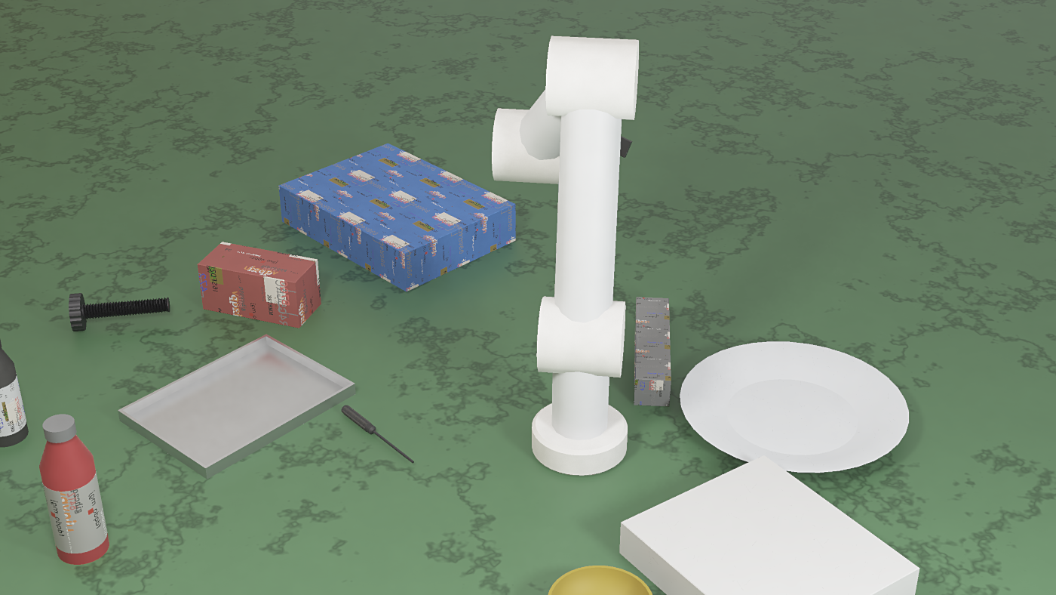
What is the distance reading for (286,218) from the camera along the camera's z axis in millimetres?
2121

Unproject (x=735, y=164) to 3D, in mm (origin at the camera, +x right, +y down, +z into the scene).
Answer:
(322, -207, 2298)

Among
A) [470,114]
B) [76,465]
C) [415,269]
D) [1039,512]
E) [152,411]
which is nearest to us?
[76,465]

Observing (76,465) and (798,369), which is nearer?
(76,465)

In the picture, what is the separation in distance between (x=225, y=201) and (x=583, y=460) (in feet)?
2.728

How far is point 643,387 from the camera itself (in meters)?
1.730

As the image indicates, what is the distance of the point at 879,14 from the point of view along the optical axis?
2.862m

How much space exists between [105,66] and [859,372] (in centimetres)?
152.1

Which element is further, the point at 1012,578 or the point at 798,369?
the point at 798,369

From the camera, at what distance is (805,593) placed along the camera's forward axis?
1407mm

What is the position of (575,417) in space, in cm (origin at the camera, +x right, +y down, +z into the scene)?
(5.2, 13.0, 161.1)

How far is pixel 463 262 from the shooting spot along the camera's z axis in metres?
2.024

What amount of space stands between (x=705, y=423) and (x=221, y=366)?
0.590m

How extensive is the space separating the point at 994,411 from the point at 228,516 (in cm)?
88.5

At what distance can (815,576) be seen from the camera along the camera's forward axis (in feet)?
4.685

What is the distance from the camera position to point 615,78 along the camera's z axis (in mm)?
1469

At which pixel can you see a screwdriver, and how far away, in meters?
[367,426], 1.690 meters

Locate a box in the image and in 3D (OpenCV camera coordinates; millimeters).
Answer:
[259,284], at (-339, -17, 1873)

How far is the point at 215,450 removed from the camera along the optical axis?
65.46 inches
